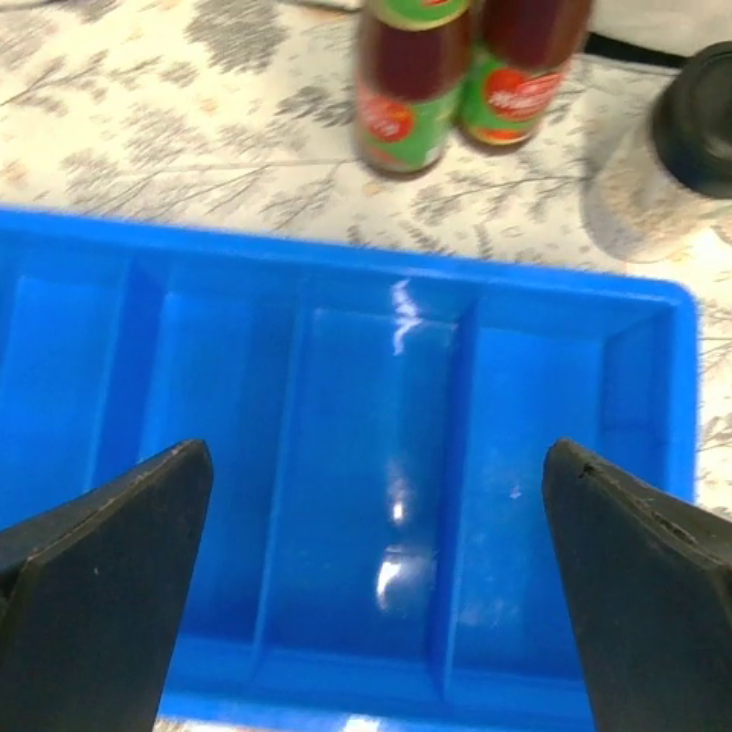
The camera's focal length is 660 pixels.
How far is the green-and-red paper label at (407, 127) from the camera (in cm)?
33.7
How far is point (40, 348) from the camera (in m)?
0.355
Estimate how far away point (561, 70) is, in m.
0.307
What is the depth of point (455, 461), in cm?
32.8
